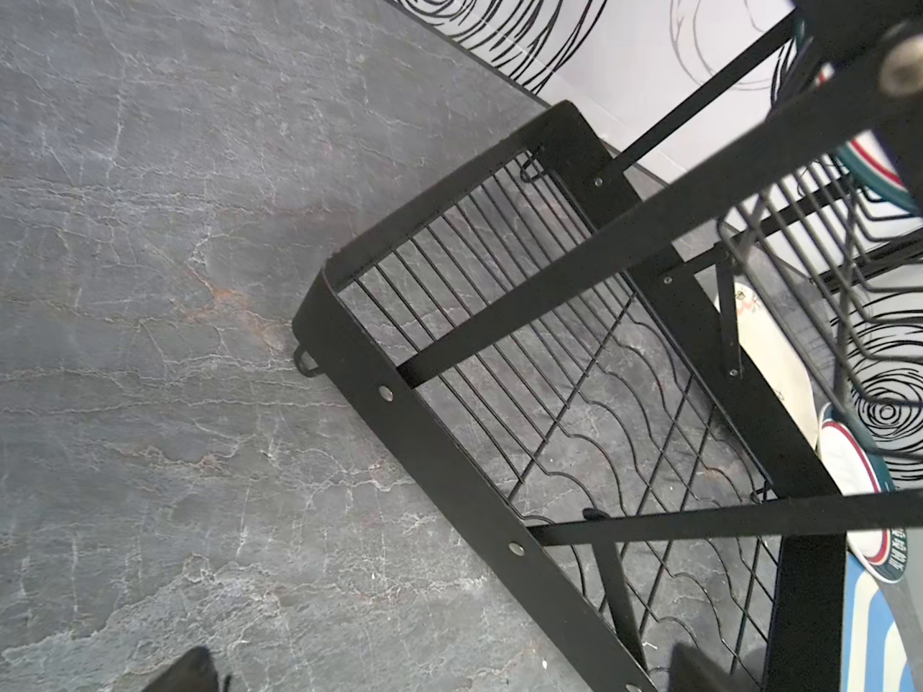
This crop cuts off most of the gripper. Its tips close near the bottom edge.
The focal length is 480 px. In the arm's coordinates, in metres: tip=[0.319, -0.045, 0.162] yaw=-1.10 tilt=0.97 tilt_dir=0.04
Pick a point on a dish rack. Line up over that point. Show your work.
Dish rack: at (591, 477)
Going straight down, the gripper lands at: (259, 634)
Error right in the image ~ 0.204 m
Error up in the image ~ 0.085 m
Image right, in the arm's axes = (cos(yaw), sin(yaw)) = (cos(-1.10), sin(-1.10)) = (0.454, -0.891)
Image up, in the arm's axes = (-sin(yaw), cos(yaw)) = (0.891, 0.454)
Move = error right * image right + error up * image up = 0.204 * (0.454, -0.891) + 0.085 * (0.891, 0.454) = (0.168, -0.143) m
Target = tip + move = (0.319, -0.045) + (0.168, -0.143) = (0.487, -0.188) m
Length of the move = sqrt(0.168**2 + (-0.143)**2) = 0.221 m
Lined up to begin with (within 0.02 m)? 0.221 >= 0.02, so no
